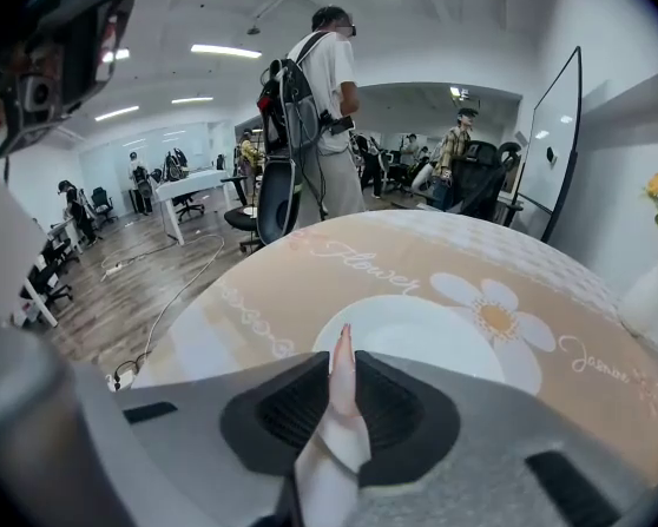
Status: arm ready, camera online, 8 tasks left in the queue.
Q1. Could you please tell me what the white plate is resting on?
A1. The white plate is on the round table with the floral tablecloth.

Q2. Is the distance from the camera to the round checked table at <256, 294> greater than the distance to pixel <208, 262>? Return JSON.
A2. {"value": false}

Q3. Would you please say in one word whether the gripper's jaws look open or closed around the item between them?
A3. Closed

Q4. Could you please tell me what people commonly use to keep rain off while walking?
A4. An umbrella

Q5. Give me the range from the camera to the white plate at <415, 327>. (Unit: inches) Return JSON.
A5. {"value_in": 6.1}

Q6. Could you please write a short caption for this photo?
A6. A gripper holds a pale pink and white object over a round table in a busy room.

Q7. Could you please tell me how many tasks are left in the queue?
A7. There are 8 tasks left in the queue.

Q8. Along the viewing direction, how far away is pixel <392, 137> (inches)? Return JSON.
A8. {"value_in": 160.4}

